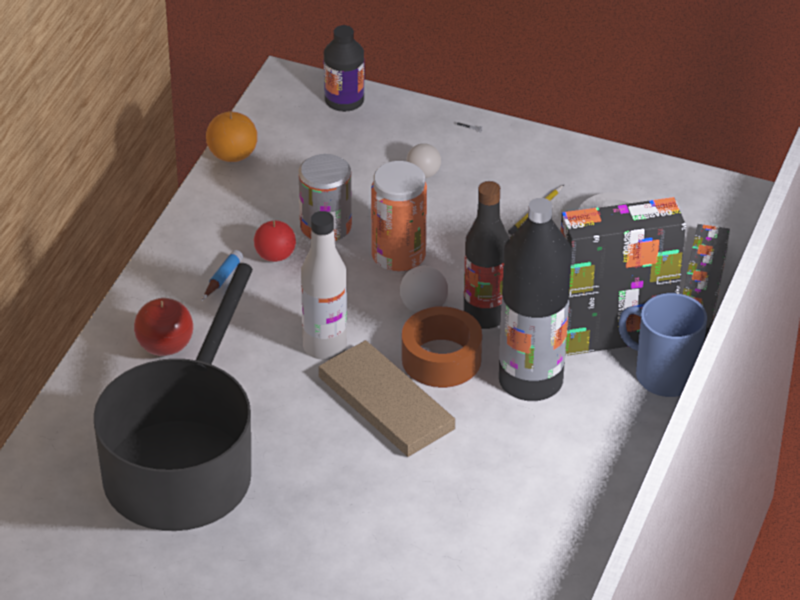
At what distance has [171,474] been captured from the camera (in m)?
3.348

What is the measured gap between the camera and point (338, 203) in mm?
3772

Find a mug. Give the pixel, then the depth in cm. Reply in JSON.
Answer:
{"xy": [667, 342], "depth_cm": 353.4}

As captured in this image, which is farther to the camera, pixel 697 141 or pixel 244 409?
pixel 697 141

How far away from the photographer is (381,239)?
3741mm

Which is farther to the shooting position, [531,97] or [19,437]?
[531,97]

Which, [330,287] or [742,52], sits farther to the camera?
[742,52]

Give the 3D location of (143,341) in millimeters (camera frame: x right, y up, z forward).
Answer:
(-345, -56, 3618)

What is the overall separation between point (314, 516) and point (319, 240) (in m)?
0.363

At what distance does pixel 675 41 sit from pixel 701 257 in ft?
5.111

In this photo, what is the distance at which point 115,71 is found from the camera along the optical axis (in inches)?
158.89

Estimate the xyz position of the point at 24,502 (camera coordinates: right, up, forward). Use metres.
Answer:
(-0.483, -0.260, 3.460)

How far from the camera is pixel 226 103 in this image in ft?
16.706

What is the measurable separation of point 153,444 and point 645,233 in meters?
0.702

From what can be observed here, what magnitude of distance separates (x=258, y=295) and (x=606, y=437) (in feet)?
1.776

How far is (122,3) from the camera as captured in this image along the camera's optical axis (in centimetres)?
399.4

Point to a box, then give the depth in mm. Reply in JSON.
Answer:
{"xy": [387, 398], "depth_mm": 3567}

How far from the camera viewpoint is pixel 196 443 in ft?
11.586

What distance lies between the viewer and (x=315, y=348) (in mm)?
3639
